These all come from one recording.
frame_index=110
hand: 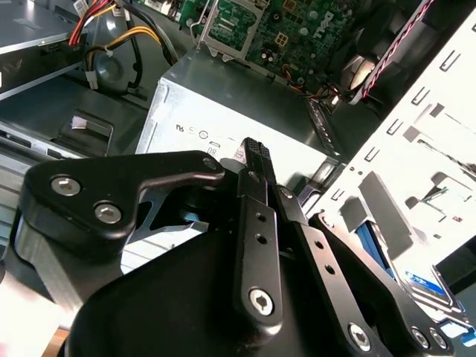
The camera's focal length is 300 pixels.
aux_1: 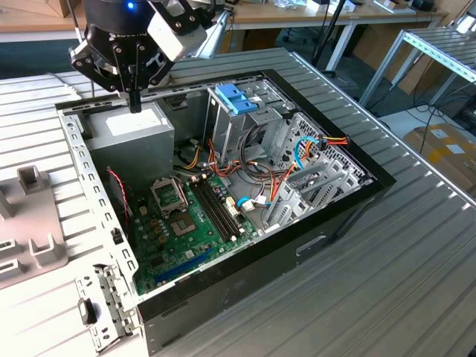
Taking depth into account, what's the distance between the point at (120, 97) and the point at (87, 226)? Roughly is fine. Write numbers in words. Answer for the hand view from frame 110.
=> Three hundred twenty millimetres
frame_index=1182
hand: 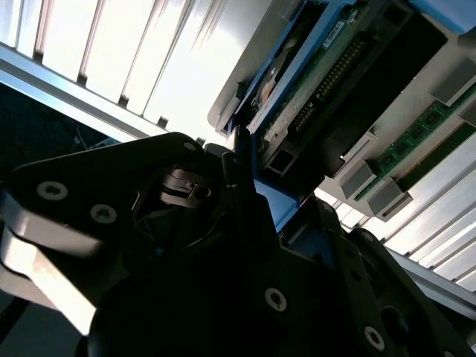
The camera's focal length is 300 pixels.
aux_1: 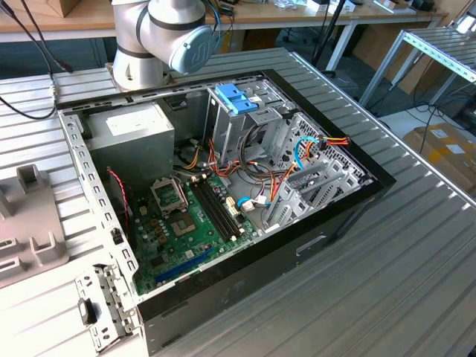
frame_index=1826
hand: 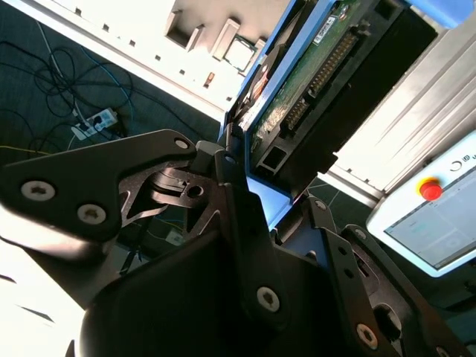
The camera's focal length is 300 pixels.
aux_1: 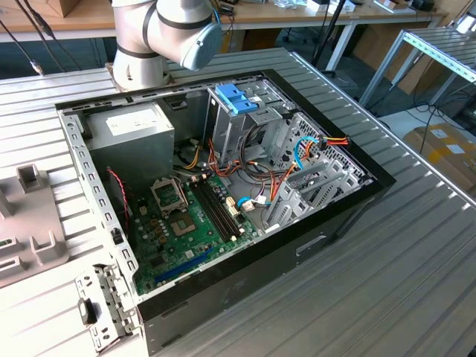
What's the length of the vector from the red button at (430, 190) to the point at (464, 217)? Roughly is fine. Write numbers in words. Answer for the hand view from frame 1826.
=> One hundred twelve millimetres
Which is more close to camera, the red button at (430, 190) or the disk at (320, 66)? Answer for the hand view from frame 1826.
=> The disk
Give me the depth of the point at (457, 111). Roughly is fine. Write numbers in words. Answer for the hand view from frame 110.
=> Three hundred forty-two millimetres
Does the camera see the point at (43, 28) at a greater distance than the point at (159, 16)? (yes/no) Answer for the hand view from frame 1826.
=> Yes
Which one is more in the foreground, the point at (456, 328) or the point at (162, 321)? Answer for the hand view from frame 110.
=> The point at (162, 321)
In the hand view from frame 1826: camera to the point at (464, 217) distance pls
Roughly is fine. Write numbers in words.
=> Five hundred one millimetres
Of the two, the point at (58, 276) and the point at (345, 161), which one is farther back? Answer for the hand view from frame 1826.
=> The point at (345, 161)
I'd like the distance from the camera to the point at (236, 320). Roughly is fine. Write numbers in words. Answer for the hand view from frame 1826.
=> Sixty-four millimetres
